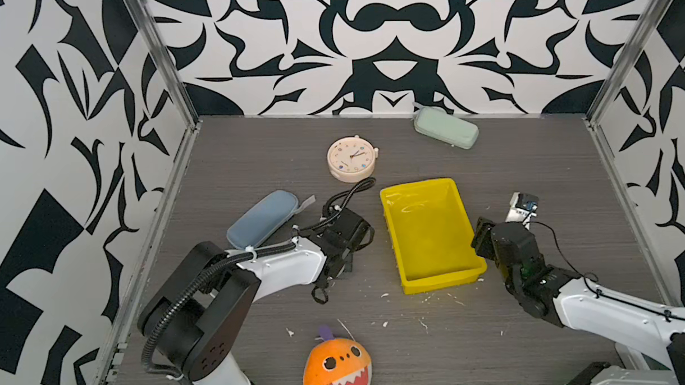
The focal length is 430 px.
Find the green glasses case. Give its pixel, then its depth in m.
(460, 133), 1.168 m
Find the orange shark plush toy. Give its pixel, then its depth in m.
(337, 373), 0.719 m
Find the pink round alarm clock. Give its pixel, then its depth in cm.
(351, 159), 110.7 cm
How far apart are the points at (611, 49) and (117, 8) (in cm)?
122.0
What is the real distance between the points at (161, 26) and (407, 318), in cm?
89.8
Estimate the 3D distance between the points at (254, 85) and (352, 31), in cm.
33.1
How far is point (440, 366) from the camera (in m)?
0.81
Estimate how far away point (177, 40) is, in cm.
108.0
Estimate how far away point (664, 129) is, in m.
0.99
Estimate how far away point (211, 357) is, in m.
0.48
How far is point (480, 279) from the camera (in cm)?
91.8
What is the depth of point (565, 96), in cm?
123.2
